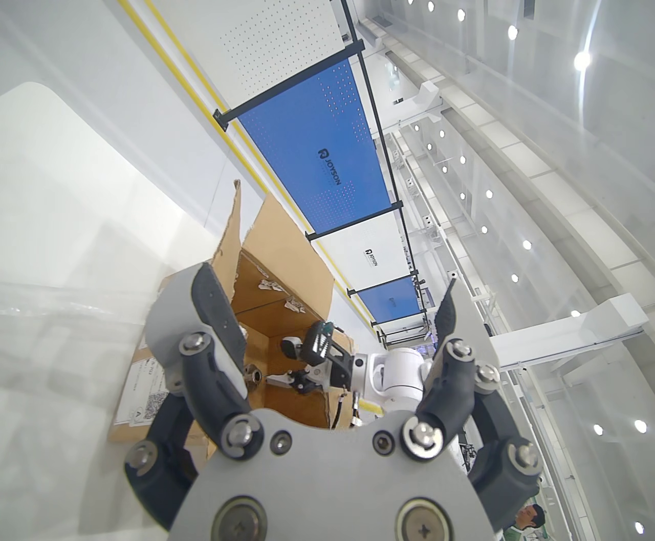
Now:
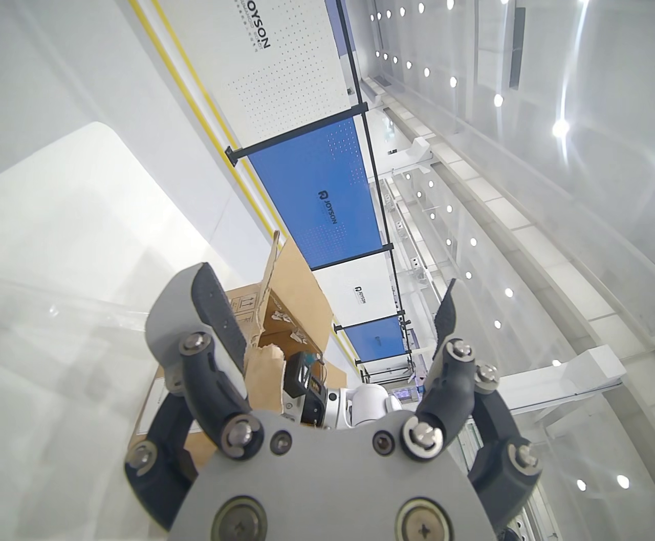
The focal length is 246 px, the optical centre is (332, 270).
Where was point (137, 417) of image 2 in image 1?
[115, 406]
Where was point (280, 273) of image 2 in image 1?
[260, 236]
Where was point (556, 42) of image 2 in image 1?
out of view
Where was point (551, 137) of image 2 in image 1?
[571, 71]
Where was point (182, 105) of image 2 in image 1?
[160, 68]
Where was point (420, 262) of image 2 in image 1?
[433, 219]
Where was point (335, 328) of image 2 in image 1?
[349, 292]
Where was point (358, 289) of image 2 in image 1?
[368, 251]
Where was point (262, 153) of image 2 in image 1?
[253, 112]
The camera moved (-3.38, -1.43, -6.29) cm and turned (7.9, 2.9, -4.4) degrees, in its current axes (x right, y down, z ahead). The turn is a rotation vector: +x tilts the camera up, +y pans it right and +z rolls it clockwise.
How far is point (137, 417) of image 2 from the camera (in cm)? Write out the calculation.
Same point in image 1: (115, 406)
Lens distortion: too large to triangulate
Depth by eye ≈ 30.9 cm
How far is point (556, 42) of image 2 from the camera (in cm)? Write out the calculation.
Same point in image 1: out of view, so can't triangulate
Depth by eye ≈ 324.4 cm
